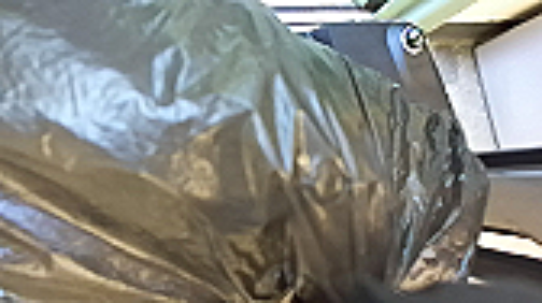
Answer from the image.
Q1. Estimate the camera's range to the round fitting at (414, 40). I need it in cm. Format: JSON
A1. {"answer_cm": 58.8}

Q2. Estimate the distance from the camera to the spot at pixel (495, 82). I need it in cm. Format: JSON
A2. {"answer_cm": 104.3}

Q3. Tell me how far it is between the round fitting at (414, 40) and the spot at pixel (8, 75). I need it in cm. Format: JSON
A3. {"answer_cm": 65.1}

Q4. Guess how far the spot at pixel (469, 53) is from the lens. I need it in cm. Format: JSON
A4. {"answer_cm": 110.2}

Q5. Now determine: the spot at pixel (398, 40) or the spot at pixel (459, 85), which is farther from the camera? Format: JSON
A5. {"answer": "spot at pixel (459, 85)"}

